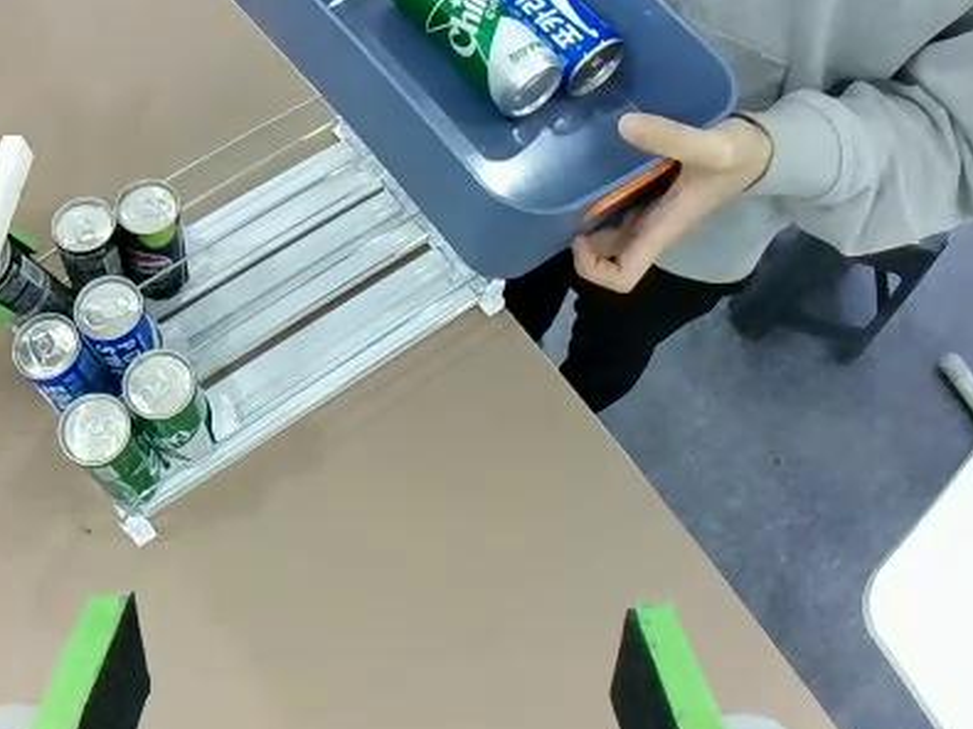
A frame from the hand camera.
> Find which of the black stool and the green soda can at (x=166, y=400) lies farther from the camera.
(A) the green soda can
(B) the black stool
B
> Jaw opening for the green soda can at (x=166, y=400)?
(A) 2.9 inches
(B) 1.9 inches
B
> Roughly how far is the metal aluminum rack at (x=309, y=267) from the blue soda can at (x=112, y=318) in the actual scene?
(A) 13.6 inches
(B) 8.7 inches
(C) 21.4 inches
B
